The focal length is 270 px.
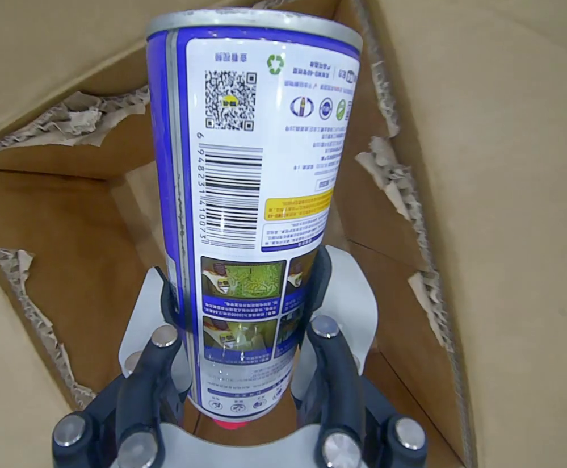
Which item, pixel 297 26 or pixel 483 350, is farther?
pixel 483 350

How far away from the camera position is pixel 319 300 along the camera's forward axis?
0.096 metres

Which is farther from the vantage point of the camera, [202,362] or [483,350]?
[483,350]

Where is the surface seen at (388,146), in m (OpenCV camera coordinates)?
(0.055, -0.045, 0.150)

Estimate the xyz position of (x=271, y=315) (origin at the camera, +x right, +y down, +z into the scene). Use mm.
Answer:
(-4, 29, 97)

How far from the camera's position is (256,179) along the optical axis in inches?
2.90

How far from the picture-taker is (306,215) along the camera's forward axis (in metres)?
0.086

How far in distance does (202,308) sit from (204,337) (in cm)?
1.3

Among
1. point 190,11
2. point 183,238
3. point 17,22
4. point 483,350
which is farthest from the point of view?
point 483,350

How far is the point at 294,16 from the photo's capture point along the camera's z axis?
64mm

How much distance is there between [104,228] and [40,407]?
0.513 feet

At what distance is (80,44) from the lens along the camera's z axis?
0.123 metres

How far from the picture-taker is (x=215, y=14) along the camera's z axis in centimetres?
6.2

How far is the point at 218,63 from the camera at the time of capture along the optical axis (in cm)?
6.4

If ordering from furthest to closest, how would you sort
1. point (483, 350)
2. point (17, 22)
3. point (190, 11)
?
point (483, 350), point (17, 22), point (190, 11)

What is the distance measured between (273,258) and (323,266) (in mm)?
27

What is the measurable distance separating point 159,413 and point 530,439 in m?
0.207

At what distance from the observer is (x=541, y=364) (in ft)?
0.465

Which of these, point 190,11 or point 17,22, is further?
point 17,22

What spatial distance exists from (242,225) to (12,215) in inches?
7.33

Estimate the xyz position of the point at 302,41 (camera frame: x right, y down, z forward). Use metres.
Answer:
(0.004, -0.045, 0.065)

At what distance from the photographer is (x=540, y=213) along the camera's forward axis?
12.8 cm

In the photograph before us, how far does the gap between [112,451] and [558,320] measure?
7.55 inches
